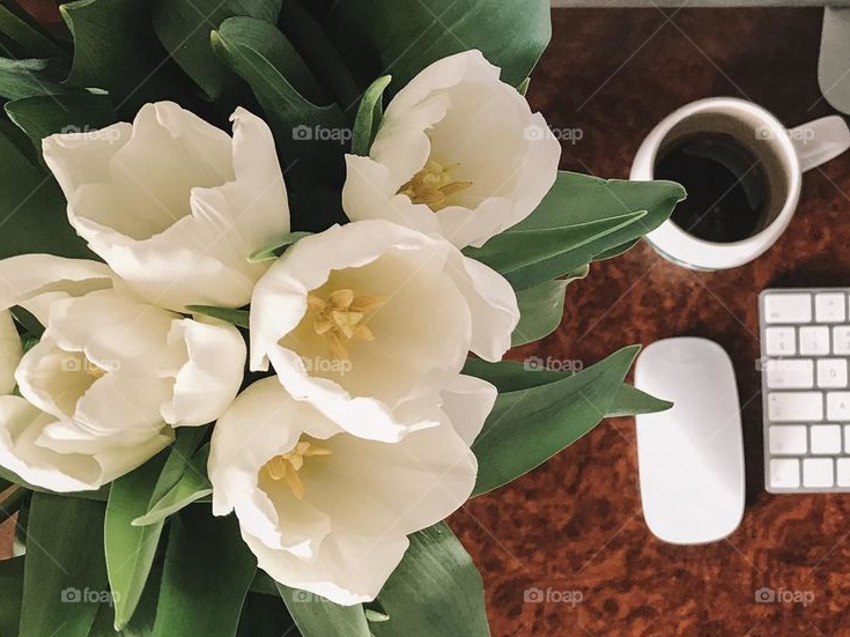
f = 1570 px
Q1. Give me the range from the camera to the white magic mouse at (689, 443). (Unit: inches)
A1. 30.5 inches

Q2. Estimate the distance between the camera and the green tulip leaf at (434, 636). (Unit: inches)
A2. 21.7 inches

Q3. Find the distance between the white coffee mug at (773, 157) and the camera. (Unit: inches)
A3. 30.0 inches

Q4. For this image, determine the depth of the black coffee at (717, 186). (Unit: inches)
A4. 31.2 inches

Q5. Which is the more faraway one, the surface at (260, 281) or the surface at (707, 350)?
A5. the surface at (707, 350)

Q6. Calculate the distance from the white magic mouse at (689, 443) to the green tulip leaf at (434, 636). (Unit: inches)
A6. 10.1 inches

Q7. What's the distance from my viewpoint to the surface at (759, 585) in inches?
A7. 31.0 inches

